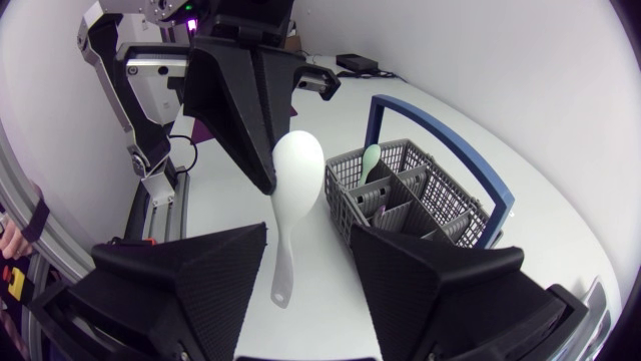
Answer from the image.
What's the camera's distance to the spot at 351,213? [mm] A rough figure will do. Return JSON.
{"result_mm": 268}
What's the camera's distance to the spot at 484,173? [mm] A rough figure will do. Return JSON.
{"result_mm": 141}
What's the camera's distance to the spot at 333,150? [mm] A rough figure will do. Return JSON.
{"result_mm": 539}
